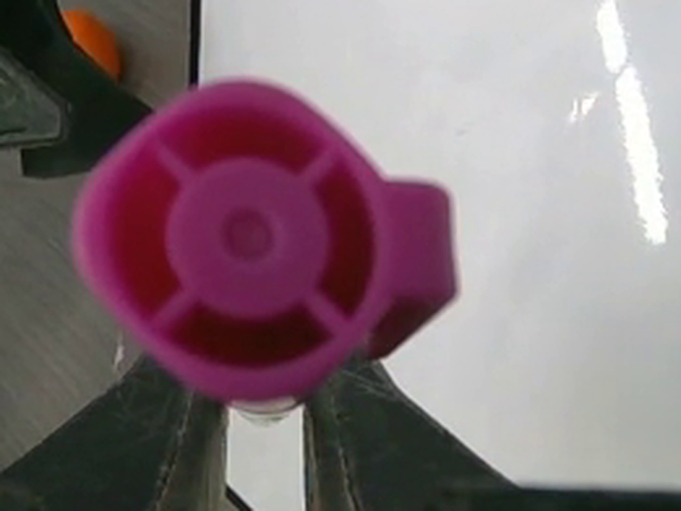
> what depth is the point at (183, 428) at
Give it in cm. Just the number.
9.4
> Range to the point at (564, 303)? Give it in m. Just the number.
0.255
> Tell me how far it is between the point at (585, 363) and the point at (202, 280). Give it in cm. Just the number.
20.0
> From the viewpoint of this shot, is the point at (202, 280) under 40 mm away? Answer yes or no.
No
